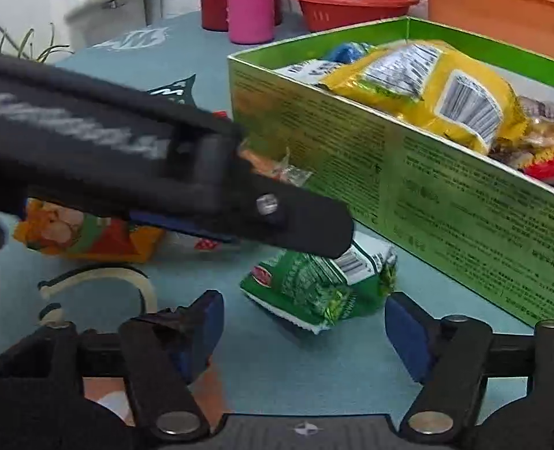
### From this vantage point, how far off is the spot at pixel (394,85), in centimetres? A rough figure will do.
Roughly 20 centimetres.

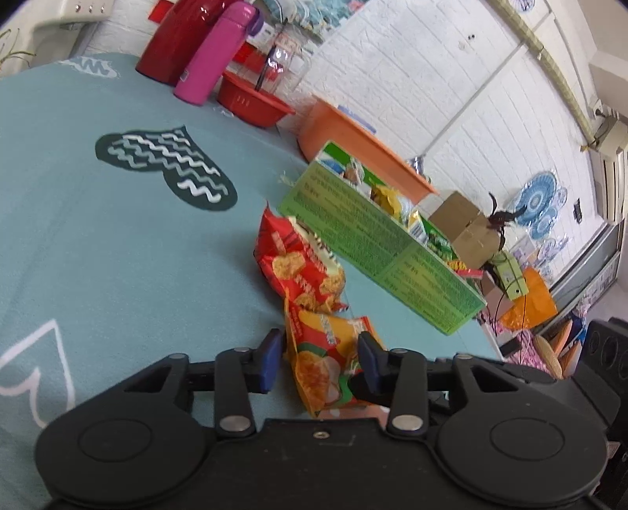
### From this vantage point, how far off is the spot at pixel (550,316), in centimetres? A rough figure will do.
Roughly 110 centimetres.

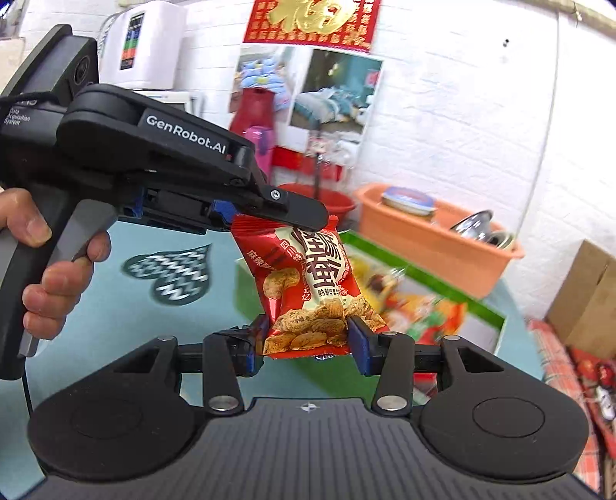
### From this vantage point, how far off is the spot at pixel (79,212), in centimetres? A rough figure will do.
Roughly 10 centimetres.

